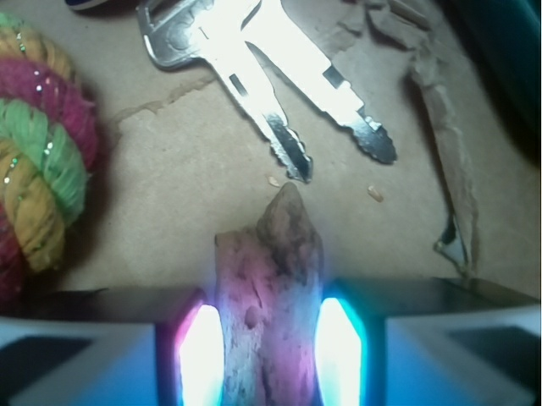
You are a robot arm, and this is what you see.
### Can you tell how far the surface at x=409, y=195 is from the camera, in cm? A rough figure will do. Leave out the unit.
7

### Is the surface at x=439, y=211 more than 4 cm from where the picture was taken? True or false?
true

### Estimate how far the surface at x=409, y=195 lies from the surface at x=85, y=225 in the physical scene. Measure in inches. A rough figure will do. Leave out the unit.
3

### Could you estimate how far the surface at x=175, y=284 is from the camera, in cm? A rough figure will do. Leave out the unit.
6

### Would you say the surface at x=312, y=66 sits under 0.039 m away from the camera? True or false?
false

